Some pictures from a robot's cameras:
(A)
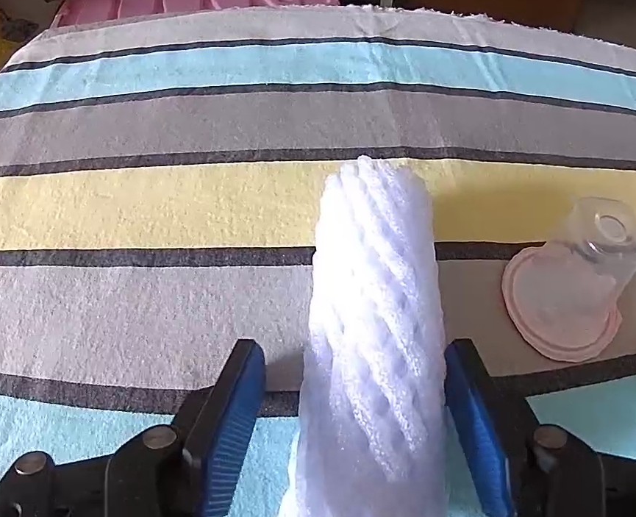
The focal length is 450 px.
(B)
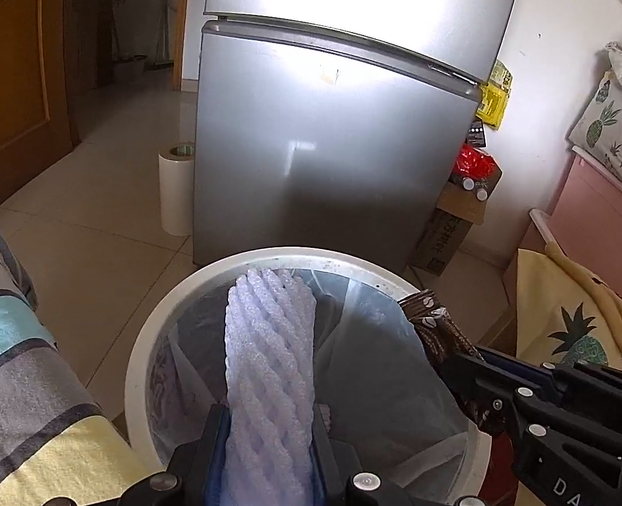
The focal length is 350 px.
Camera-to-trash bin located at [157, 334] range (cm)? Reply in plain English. I'd say 19.9cm.
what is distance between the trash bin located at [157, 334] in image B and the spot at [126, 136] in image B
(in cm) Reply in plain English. 166.3cm
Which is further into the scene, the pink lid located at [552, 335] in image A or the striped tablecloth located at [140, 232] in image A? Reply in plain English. The striped tablecloth, by depth.
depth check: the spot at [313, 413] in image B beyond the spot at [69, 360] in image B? no
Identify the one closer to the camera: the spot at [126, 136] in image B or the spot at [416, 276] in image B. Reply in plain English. The spot at [416, 276] in image B.
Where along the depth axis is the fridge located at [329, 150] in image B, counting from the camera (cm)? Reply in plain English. Roughly 61.2cm from the viewpoint.
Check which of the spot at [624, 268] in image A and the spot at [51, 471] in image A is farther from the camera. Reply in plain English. The spot at [624, 268] in image A is the more distant one.
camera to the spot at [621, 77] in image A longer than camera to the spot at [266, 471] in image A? yes
